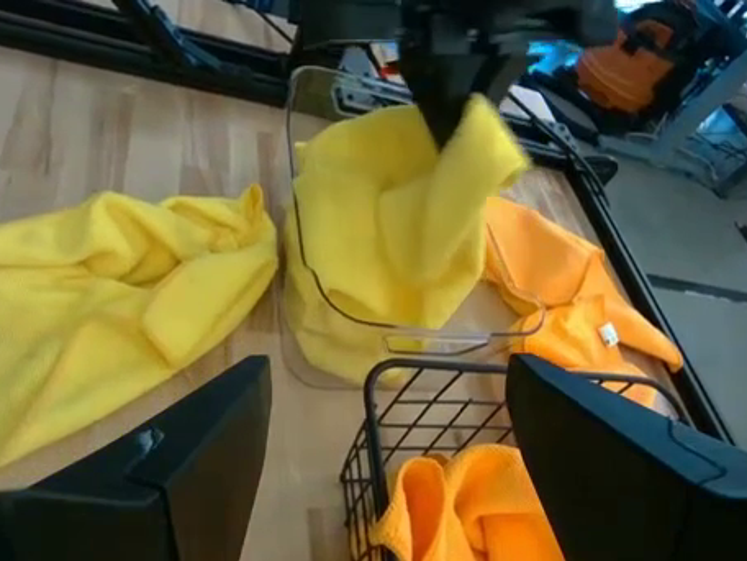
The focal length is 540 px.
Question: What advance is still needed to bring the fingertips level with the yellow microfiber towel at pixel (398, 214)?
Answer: approximately 23.0 cm

